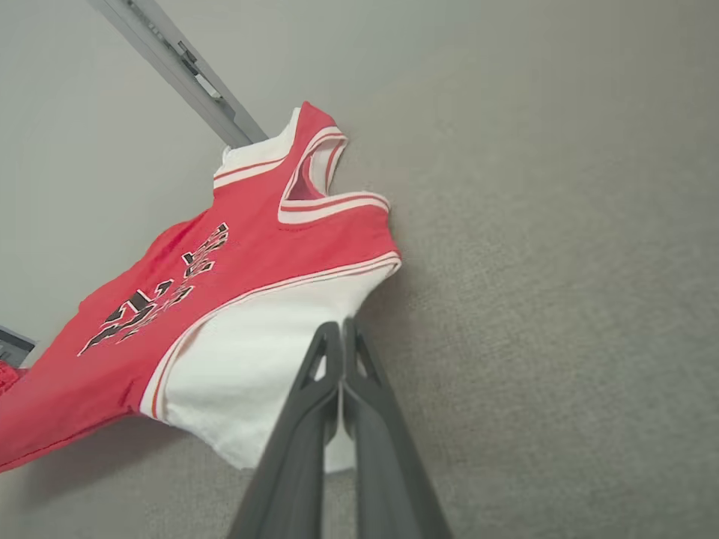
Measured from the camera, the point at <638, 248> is 15.6 cm away.
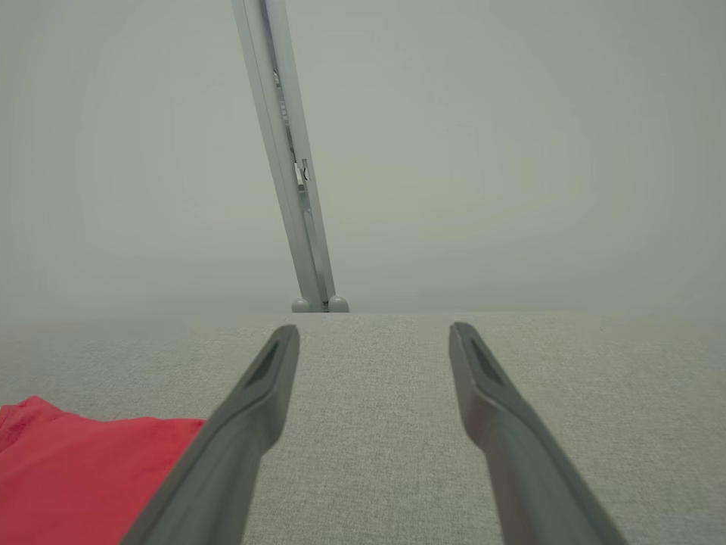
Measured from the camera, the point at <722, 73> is 46.6 cm away.
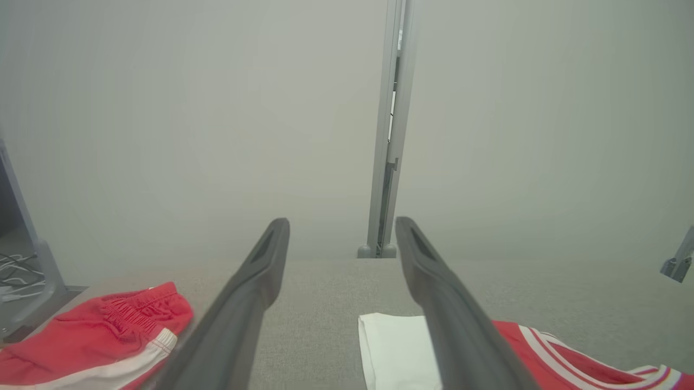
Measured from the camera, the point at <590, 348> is 30.4 cm away.
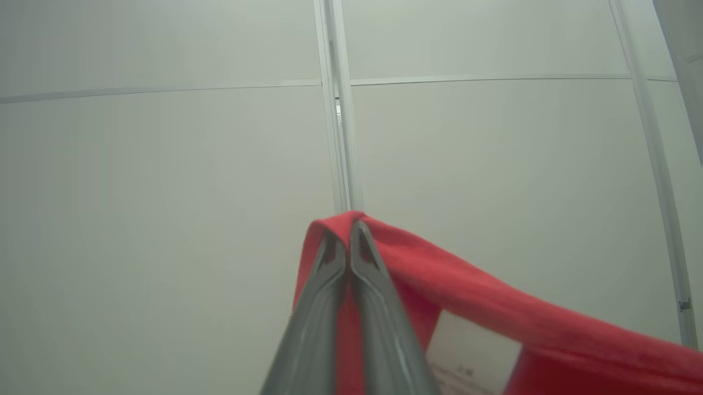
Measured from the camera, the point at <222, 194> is 66.9 cm away.
